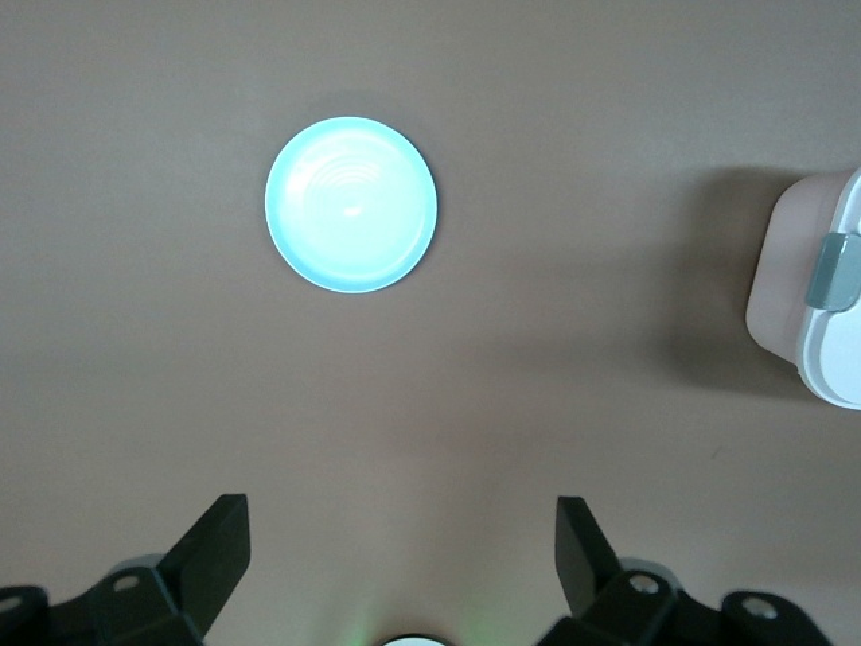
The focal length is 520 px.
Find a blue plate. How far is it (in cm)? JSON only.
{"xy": [351, 194], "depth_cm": 57.4}
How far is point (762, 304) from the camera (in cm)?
55.6
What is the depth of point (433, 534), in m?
0.67
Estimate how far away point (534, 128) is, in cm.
56.2
